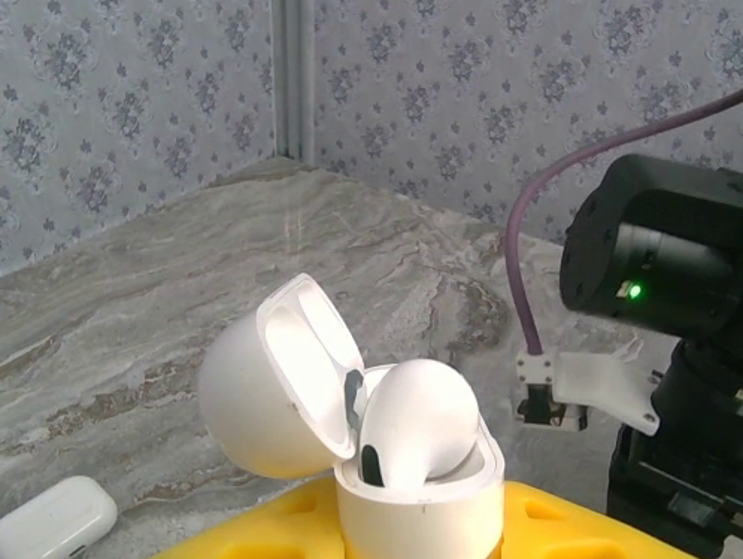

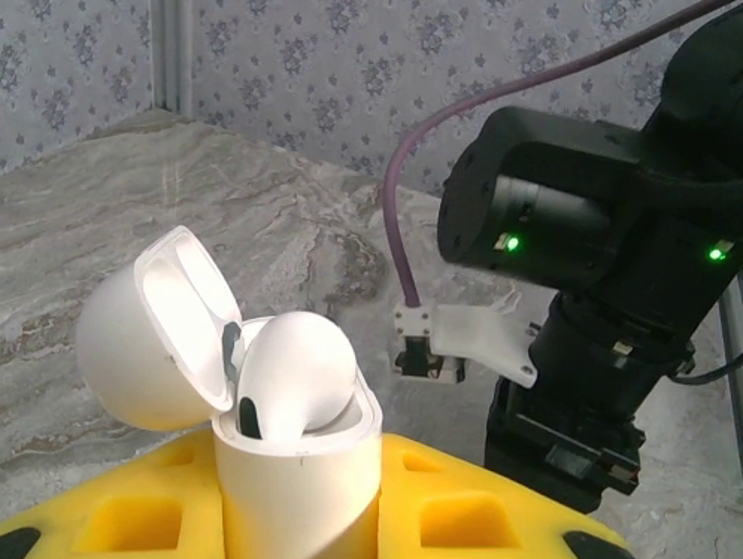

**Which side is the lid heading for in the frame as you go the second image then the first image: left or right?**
Right

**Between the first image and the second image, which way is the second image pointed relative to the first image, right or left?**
Right

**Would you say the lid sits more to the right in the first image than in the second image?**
Yes

